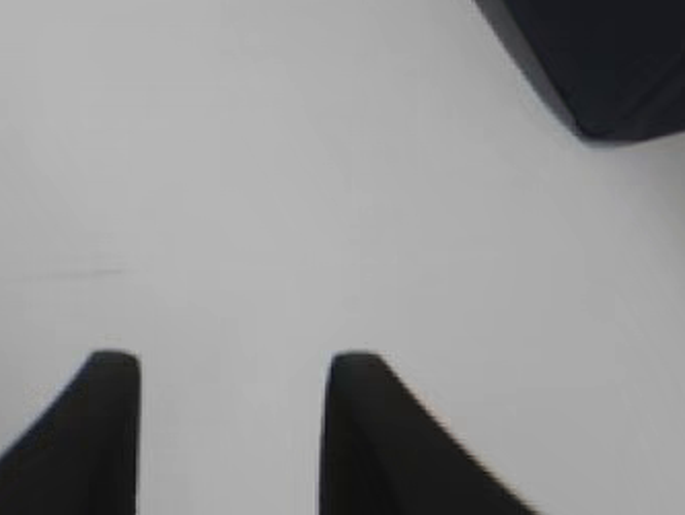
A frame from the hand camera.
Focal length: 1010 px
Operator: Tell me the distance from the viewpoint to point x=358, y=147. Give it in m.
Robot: Depth: 0.467 m.
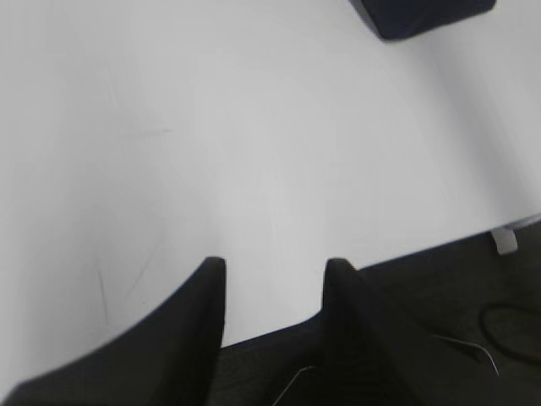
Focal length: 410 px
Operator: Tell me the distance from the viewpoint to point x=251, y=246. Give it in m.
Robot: Depth: 0.338 m.
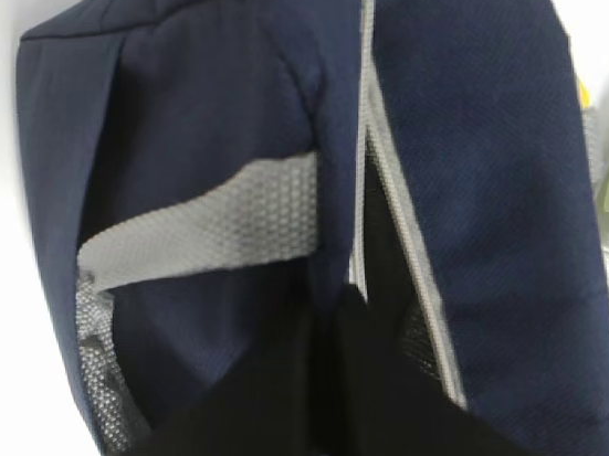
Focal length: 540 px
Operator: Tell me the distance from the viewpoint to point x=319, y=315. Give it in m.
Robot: Depth: 0.110 m.
